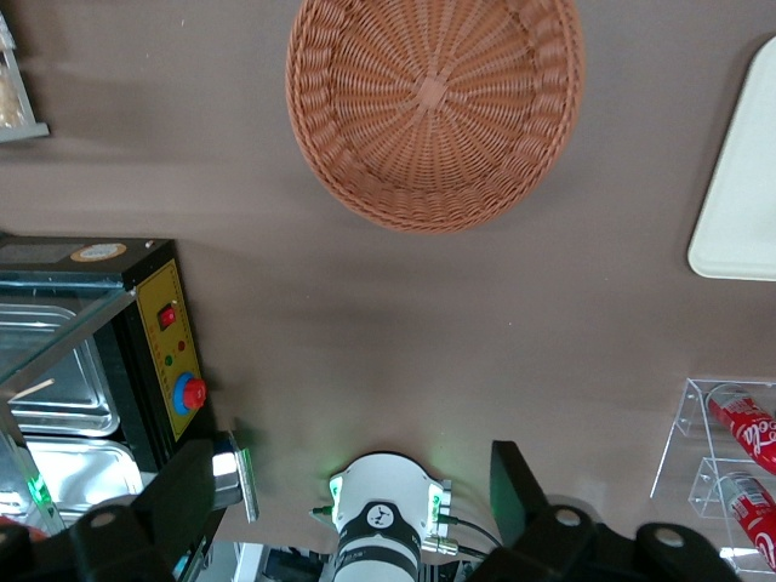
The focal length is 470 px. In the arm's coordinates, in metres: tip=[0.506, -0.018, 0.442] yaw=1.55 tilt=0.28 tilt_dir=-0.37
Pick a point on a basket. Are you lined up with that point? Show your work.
Basket: at (435, 109)
Going straight down, the gripper lands at: (414, 190)
Error right in the image ≈ 0.022 m
Error up in the image ≈ 0.088 m
Image right, in the arm's axes = (cos(yaw), sin(yaw)) = (cos(1.55), sin(1.55)) = (0.021, 1.000)
Image up, in the arm's axes = (-sin(yaw), cos(yaw)) = (-1.000, 0.021)
Move = error right × image right + error up × image up = 0.022 × (0.021, 1.000) + 0.088 × (-1.000, 0.021) = (-0.088, 0.024) m
New position = tip + move = (0.506, -0.018) + (-0.088, 0.024) = (0.418, 0.006) m
Length of the move = √((-0.088)² + 0.024²) = 0.091 m
Lined up (within 0.02 m)? 0.091 ≥ 0.02, so no
